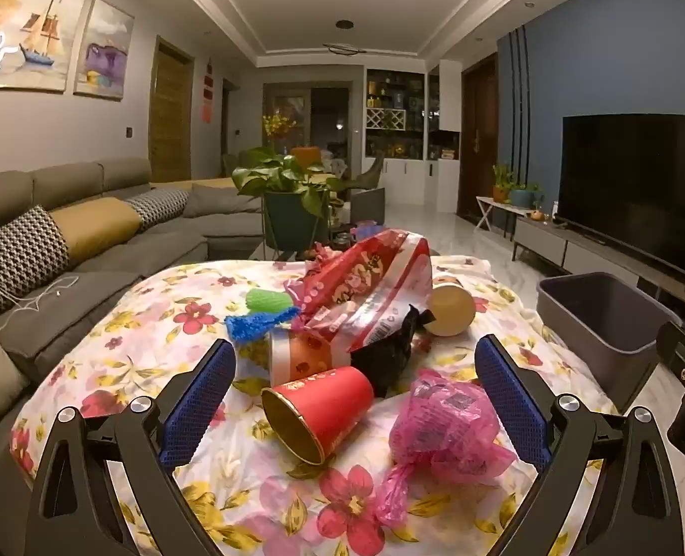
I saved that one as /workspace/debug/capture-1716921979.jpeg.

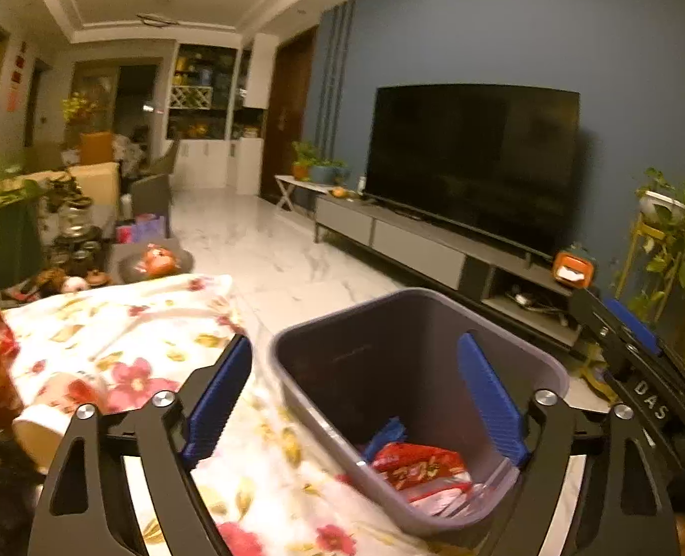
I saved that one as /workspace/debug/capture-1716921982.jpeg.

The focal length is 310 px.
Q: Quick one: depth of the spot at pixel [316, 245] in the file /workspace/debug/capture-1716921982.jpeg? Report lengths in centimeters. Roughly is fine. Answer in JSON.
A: {"value_cm": 239}
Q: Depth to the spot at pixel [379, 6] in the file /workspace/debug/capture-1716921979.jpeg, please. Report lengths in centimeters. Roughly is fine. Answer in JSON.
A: {"value_cm": 239}
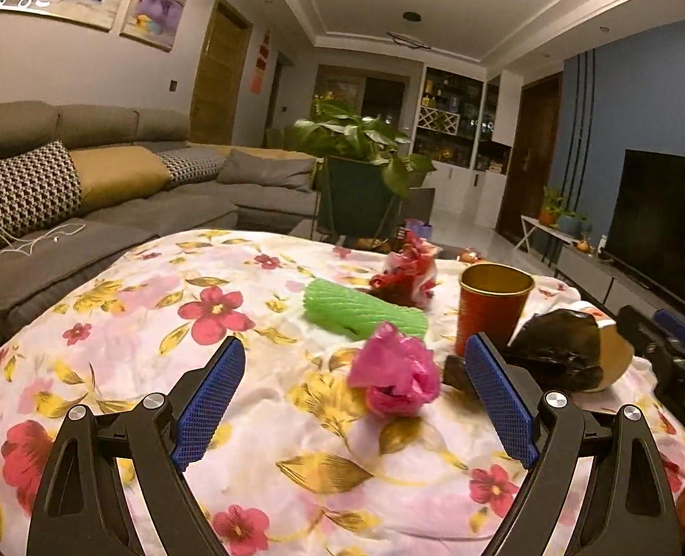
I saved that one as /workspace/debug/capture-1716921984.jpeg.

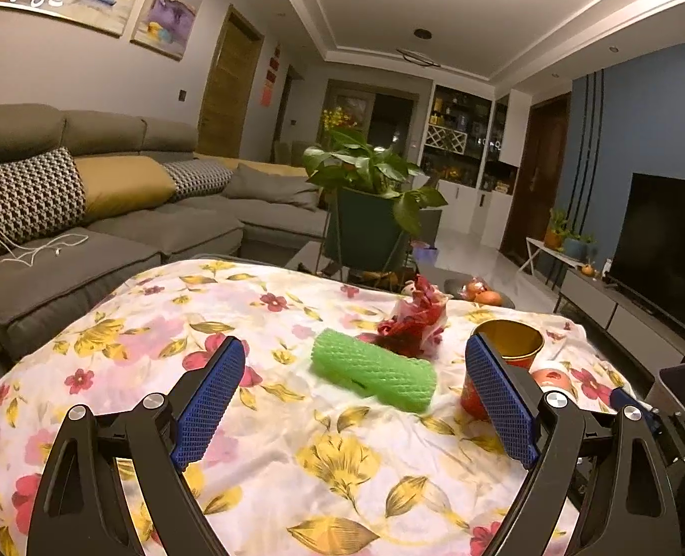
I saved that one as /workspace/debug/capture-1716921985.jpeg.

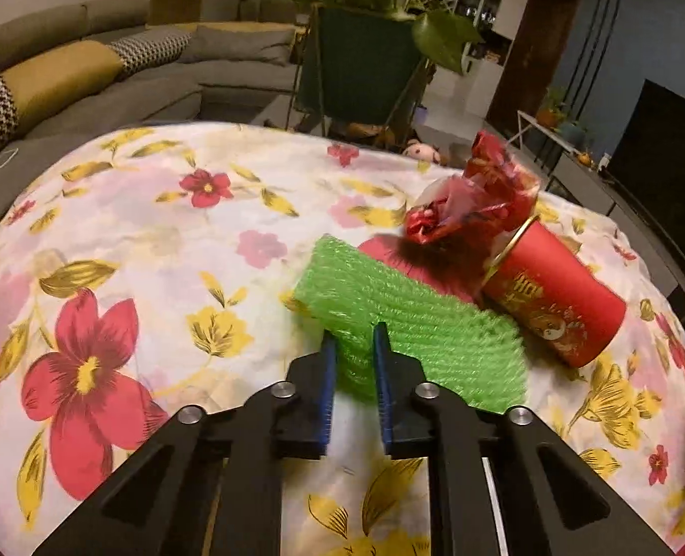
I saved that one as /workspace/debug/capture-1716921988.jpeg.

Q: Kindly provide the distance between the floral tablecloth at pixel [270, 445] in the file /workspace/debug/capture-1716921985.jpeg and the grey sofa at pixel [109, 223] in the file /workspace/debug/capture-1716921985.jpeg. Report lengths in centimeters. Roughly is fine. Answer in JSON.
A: {"value_cm": 129}
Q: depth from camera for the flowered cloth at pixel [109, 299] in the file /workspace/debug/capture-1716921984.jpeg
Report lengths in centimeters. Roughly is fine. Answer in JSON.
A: {"value_cm": 23}
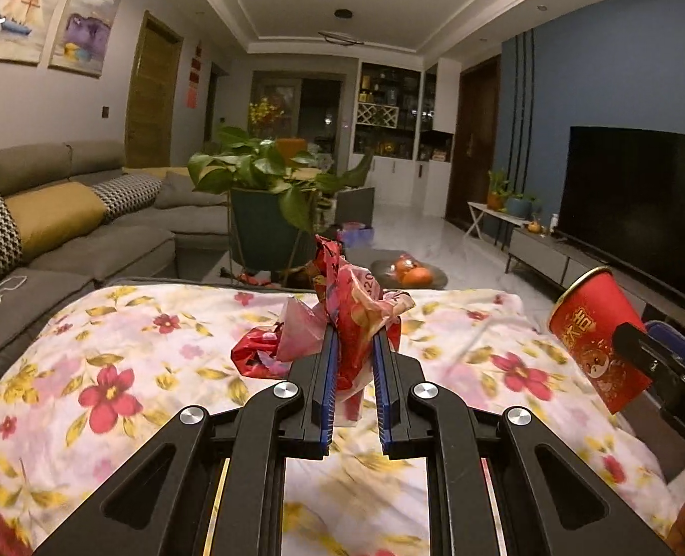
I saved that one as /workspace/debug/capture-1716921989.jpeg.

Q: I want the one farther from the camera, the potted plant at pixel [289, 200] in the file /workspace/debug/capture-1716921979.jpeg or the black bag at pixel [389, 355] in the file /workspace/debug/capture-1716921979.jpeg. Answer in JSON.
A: {"value": "potted plant"}
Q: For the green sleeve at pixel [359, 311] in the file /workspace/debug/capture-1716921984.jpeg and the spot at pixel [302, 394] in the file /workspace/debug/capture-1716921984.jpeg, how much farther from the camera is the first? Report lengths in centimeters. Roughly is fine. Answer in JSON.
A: {"value_cm": 8}
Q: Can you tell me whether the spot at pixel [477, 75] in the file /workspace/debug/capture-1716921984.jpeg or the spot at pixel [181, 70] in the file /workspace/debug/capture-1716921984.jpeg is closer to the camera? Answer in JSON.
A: {"value": "spot at pixel [181, 70] in the file /workspace/debug/capture-1716921984.jpeg"}
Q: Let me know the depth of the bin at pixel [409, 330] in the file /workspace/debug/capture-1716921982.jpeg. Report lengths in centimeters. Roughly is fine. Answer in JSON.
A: {"value_cm": 38}
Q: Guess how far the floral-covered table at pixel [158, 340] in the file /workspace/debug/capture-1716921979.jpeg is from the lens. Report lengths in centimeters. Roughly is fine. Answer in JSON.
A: {"value_cm": 35}
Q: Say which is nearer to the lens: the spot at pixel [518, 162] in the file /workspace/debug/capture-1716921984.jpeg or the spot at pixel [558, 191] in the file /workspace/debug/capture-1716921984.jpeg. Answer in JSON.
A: {"value": "spot at pixel [558, 191] in the file /workspace/debug/capture-1716921984.jpeg"}
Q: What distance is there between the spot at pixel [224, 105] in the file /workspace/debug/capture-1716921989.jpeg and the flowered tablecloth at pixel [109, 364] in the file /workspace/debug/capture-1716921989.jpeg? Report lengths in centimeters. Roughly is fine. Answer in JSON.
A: {"value_cm": 520}
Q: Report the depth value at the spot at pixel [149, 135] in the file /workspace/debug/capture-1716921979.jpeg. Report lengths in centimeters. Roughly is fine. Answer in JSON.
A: {"value_cm": 220}
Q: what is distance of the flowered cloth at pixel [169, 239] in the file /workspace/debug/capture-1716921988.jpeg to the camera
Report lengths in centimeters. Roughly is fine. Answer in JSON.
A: {"value_cm": 14}
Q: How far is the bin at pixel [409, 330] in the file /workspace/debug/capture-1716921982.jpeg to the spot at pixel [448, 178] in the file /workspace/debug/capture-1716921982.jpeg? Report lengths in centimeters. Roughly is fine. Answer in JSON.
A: {"value_cm": 149}
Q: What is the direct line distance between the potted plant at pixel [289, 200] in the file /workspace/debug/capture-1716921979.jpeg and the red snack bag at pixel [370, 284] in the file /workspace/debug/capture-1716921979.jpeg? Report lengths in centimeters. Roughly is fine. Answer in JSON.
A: {"value_cm": 45}
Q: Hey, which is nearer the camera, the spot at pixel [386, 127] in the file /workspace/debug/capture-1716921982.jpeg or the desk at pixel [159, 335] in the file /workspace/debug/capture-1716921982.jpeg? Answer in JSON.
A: {"value": "desk at pixel [159, 335] in the file /workspace/debug/capture-1716921982.jpeg"}
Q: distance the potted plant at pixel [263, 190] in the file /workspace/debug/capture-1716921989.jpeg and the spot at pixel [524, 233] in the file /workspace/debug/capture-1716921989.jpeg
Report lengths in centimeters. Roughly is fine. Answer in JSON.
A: {"value_cm": 209}
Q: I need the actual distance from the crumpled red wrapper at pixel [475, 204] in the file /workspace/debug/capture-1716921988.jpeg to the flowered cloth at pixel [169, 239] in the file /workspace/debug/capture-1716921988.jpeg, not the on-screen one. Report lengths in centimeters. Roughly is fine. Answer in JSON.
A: {"value_cm": 17}
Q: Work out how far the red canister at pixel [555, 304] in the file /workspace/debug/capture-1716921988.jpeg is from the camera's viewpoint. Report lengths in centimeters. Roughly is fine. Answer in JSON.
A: {"value_cm": 13}
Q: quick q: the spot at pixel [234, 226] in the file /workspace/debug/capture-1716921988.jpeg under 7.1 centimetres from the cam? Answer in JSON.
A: {"value": false}
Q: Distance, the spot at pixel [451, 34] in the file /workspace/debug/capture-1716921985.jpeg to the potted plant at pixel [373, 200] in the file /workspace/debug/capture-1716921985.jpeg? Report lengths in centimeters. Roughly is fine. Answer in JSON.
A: {"value_cm": 366}
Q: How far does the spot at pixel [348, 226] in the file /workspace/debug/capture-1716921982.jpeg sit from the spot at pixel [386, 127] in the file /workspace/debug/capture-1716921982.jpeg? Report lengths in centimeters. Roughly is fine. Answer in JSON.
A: {"value_cm": 74}
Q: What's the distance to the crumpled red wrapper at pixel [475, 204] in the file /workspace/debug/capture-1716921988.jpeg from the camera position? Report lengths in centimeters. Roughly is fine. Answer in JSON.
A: {"value_cm": 16}
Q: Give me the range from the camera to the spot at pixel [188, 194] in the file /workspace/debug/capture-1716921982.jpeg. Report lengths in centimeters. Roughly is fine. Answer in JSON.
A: {"value_cm": 379}
